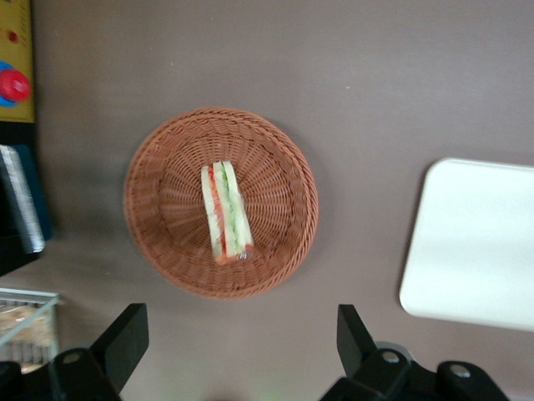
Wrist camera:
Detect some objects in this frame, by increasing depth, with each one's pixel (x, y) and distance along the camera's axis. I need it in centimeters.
- wrapped sandwich: [228, 221], 43.8 cm
- white tray: [471, 257], 52.1 cm
- brown wicker basket: [164, 210], 53.4 cm
- wire basket: [28, 336], 60.1 cm

